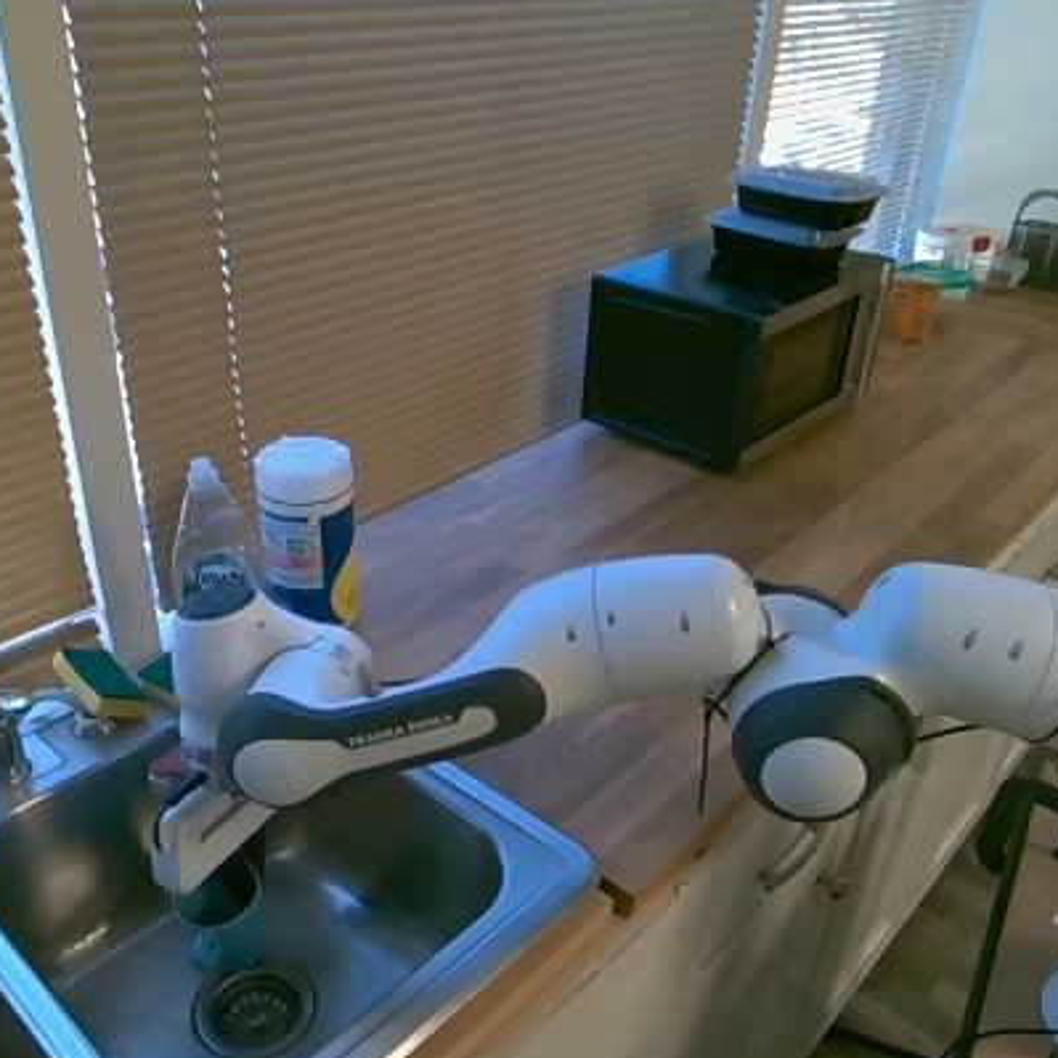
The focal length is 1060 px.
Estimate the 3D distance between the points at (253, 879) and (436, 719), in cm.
37.0
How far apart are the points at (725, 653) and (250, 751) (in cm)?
35.7
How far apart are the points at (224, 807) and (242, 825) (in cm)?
4.0
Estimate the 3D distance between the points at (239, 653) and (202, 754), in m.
0.109
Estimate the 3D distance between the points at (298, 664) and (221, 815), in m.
0.193
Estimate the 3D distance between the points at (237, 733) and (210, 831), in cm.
18.2
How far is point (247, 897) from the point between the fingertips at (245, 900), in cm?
2.0
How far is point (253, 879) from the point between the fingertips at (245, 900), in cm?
3.3
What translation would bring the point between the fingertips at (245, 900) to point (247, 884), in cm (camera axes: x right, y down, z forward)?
0.6, -2.3, -2.4
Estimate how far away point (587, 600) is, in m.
0.784
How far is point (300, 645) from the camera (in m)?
0.886
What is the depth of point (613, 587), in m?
0.782
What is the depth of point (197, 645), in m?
0.879
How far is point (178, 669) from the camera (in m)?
0.902
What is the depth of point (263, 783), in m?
0.810
